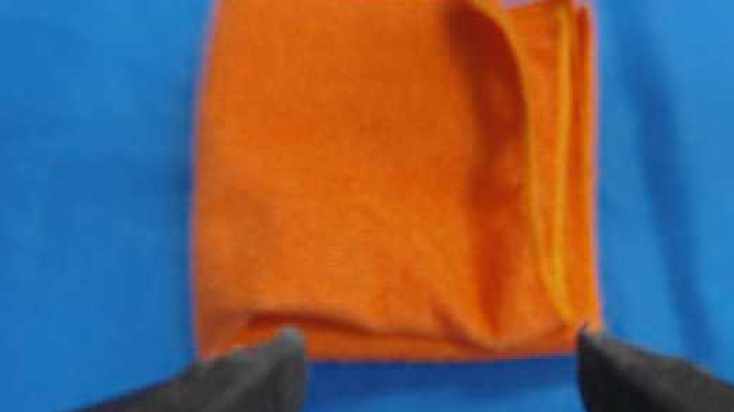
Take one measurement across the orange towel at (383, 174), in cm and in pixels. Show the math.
Real span ≈ 14.8 cm
Edges: (196, 174), (593, 174)
Apparent span = 593 - 196 = 397 px
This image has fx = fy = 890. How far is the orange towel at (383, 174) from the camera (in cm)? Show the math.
Distance = focal length · real span / apparent span = 890 · 14.8 / 397 = 33.2 cm
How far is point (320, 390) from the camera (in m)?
0.310
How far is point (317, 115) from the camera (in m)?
0.344
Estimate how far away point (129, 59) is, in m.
0.367
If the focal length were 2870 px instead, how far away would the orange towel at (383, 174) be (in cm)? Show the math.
Distance = focal length · real span / apparent span = 2870 · 14.8 / 397 = 107.0 cm
